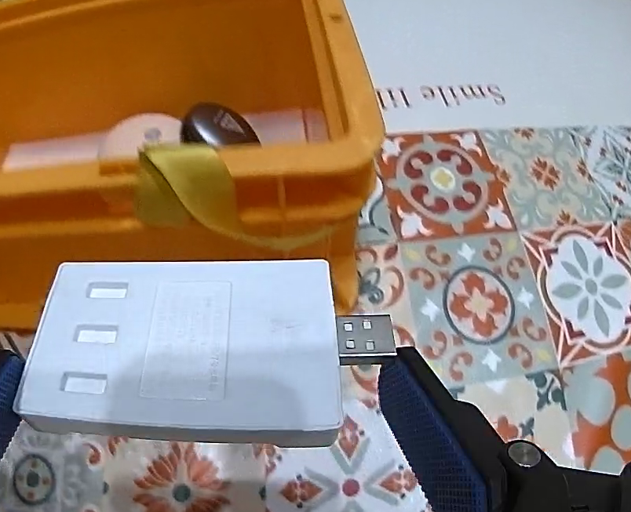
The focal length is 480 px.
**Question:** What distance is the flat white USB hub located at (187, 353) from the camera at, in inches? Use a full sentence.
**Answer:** From the lens, the flat white USB hub located at (187, 353) is about 4.2 inches away.

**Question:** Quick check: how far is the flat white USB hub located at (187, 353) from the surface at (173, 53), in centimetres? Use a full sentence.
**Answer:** The Euclidean distance from the flat white USB hub located at (187, 353) to the surface at (173, 53) measures 26.4 centimetres.

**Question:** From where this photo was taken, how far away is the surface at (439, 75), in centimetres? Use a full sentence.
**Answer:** The surface at (439, 75) sits 41.7 centimetres from the camera.

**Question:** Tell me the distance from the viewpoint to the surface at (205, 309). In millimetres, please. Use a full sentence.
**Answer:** In this image, the depth of the surface at (205, 309) is roughly 116 millimetres.

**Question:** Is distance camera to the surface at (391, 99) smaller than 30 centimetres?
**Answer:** No

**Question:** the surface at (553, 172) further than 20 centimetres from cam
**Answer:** Yes

